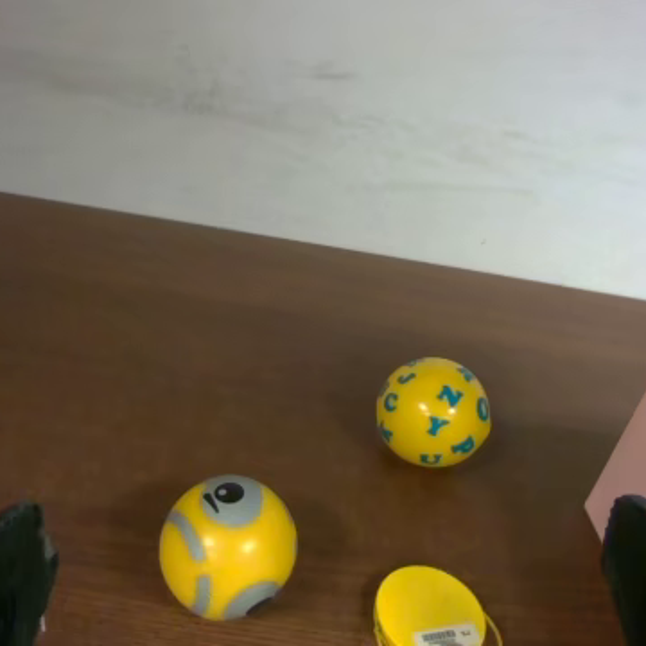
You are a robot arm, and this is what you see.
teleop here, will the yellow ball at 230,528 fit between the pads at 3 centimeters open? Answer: No
